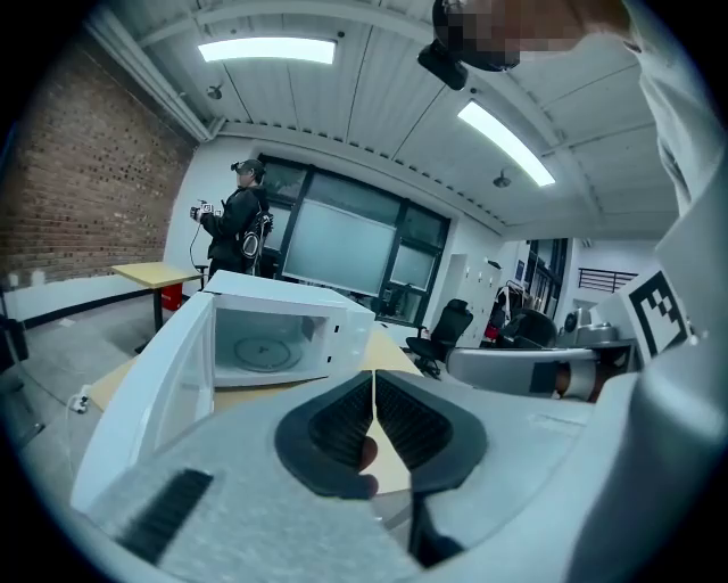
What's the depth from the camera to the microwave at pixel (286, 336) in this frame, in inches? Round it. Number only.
23

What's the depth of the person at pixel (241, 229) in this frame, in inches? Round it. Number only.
40

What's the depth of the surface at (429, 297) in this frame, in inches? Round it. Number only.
118

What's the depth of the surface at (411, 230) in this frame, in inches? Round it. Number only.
112

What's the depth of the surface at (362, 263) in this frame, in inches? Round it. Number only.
110

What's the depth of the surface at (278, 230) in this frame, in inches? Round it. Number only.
100

